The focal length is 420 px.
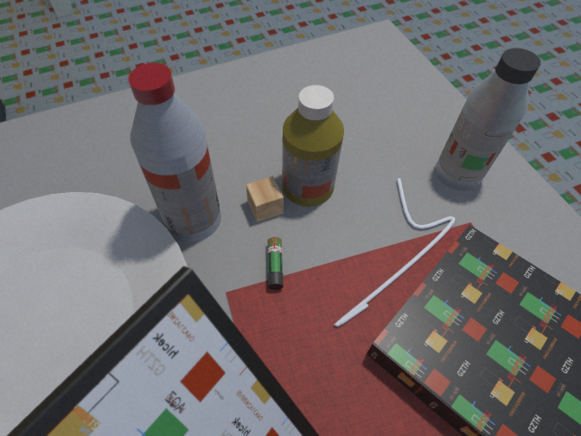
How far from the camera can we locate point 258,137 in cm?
50.6

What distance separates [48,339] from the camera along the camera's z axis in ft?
1.19

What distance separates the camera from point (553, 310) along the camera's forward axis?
1.193 feet

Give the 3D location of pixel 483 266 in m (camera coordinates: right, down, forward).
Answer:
(0.169, 0.042, 0.384)

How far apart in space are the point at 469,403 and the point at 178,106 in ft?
1.01

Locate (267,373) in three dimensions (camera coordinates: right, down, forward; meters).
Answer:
(-0.013, 0.089, 0.243)

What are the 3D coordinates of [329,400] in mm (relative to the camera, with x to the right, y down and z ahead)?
(32, 148, 347)

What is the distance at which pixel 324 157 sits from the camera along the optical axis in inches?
15.40

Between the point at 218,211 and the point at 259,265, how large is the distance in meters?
0.07

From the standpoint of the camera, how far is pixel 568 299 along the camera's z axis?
36.9 cm

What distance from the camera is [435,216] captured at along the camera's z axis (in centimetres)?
45.0

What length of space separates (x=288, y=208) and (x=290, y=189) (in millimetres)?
22

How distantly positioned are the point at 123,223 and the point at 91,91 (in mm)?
1649

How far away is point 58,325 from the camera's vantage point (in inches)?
14.55

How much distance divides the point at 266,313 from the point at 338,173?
18.2 centimetres

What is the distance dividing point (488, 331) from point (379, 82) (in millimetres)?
346

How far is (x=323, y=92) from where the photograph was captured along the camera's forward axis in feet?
1.21

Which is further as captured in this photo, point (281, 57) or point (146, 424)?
point (281, 57)

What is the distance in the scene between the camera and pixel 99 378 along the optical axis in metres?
0.18
